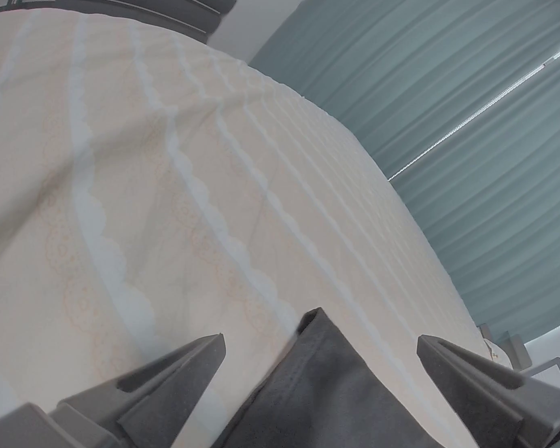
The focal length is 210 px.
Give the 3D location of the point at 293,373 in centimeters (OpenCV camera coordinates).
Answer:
(0.5, 8.8, 10.6)

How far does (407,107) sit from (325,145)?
1108mm

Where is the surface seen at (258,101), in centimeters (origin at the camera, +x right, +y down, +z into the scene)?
(-4.3, -21.3, 34.4)

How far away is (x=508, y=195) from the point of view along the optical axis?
0.808 m

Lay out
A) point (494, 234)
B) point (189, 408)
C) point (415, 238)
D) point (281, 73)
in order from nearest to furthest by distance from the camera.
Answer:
point (189, 408)
point (415, 238)
point (494, 234)
point (281, 73)

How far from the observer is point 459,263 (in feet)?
3.481

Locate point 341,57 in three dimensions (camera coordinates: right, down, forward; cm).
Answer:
(39.6, -123.9, 127.7)

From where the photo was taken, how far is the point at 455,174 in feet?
3.277

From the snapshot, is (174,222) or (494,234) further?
(494,234)

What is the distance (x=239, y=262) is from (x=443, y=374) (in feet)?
0.422

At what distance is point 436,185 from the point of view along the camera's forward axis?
108.6 centimetres

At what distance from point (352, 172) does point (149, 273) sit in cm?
48.6

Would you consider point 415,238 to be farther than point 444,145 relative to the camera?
No

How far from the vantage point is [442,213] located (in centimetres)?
108.7

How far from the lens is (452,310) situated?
506mm

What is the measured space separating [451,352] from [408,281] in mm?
345

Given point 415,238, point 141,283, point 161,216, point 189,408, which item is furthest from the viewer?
point 415,238

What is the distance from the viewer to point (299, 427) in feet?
0.281

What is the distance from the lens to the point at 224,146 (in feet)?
0.676

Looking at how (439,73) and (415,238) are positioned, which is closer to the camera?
(415,238)

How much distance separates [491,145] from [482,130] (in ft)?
0.362

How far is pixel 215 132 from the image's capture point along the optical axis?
20.8cm

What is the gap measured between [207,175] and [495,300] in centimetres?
181.7
